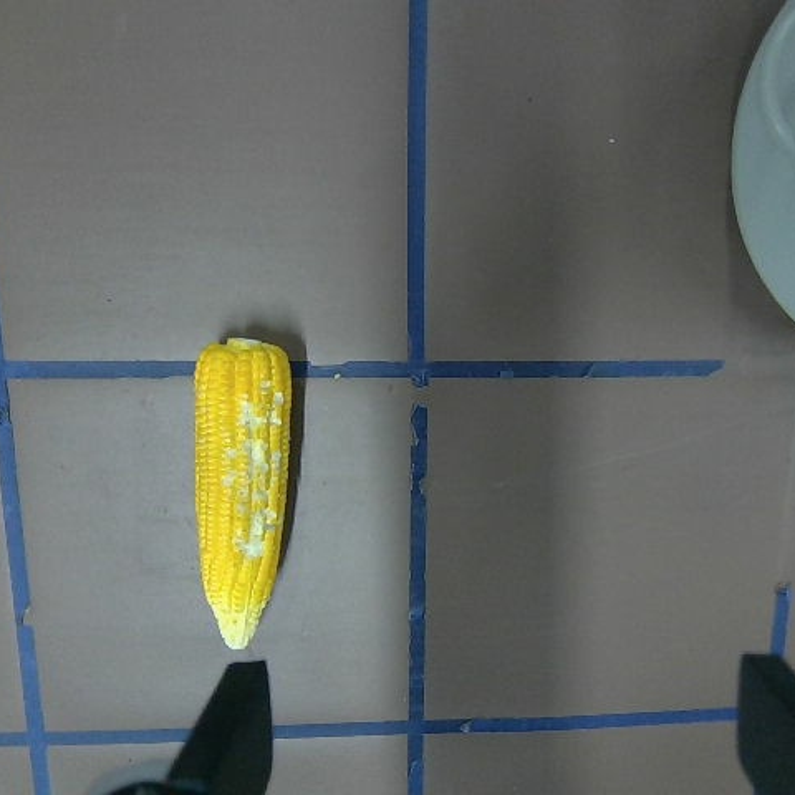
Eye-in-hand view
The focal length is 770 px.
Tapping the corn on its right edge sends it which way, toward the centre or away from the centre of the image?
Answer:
Away from the centre.
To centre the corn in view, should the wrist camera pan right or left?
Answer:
Left.
